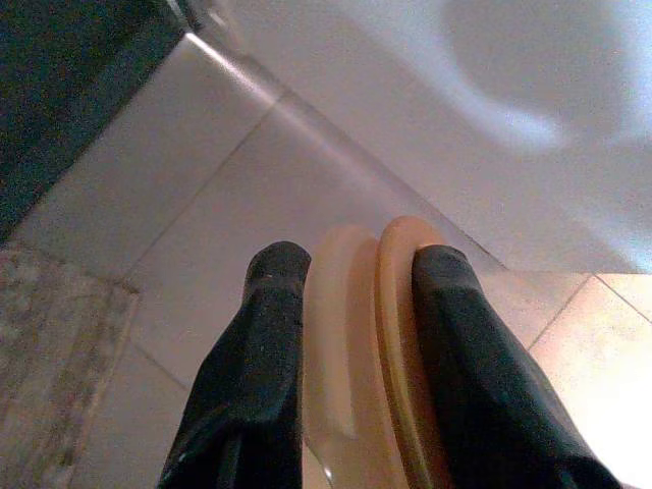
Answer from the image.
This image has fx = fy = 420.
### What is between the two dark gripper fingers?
A pale container with an orange rim or lid

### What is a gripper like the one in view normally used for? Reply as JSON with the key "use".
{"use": "grasping and holding objects"}

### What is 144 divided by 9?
144 divided by 9 is 16.

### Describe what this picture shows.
Two dark gripper fingers hold a pale and orange rounded object above a tiled floor, with a shiny light grey surface at the upper right and a patterned mat at the lower left.

### which is nearer, pixel (23, 442) or pixel (604, 206)
pixel (604, 206)

